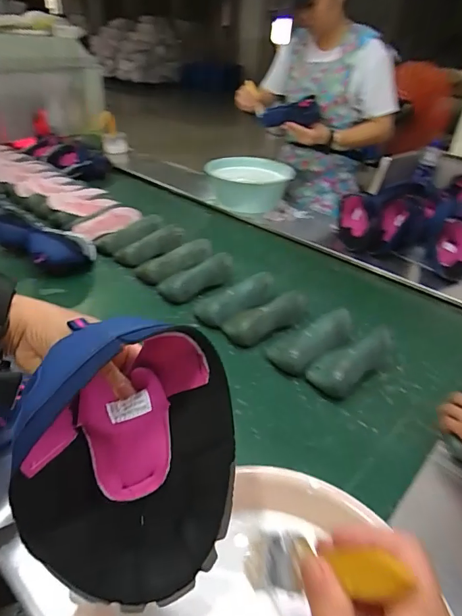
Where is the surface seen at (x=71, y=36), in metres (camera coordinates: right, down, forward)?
(-0.735, -1.251, 1.877)

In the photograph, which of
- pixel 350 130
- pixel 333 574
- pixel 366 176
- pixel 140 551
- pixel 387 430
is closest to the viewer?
pixel 333 574

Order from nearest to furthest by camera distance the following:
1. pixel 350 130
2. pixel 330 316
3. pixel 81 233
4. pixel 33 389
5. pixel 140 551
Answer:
pixel 33 389 < pixel 140 551 < pixel 330 316 < pixel 81 233 < pixel 350 130

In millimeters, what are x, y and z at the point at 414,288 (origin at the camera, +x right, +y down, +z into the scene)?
(505, -53, 1122)

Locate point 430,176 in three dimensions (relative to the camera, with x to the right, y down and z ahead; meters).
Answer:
(0.796, -0.525, 1.629)

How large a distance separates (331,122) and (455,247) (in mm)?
667

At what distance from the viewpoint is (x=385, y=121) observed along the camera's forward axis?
1403 mm

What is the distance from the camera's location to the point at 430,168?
5.331ft

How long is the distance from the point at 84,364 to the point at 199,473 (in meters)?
0.14

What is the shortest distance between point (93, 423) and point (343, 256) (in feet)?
3.49

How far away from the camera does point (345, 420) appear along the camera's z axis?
2.370 feet

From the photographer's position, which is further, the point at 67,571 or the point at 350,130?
the point at 350,130

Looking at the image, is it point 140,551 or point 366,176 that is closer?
point 140,551

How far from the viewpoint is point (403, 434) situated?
69.5 cm

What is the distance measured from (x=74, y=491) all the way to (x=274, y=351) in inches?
23.13

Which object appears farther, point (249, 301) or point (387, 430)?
point (249, 301)

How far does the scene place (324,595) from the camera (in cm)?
20.4

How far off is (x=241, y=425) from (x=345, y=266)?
2.321 feet

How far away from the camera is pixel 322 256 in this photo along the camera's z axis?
126.3cm

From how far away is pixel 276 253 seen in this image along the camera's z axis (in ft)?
4.22

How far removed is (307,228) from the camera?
4.556ft

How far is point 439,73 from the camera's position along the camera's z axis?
232.5cm

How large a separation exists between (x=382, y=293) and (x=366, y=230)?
10.50 inches
